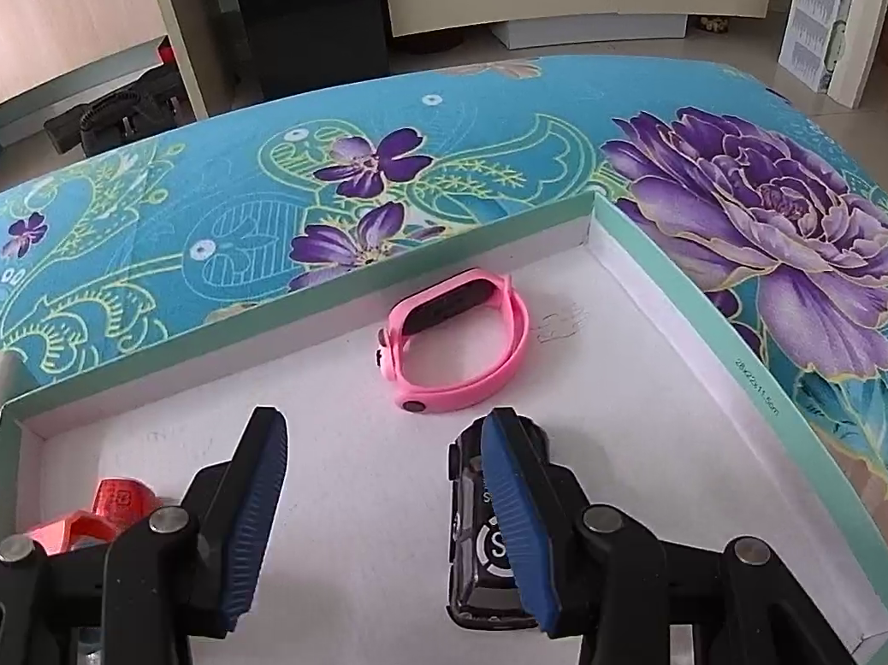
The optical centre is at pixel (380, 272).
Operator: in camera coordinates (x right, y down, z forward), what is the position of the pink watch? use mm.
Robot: (35, 2, 214)
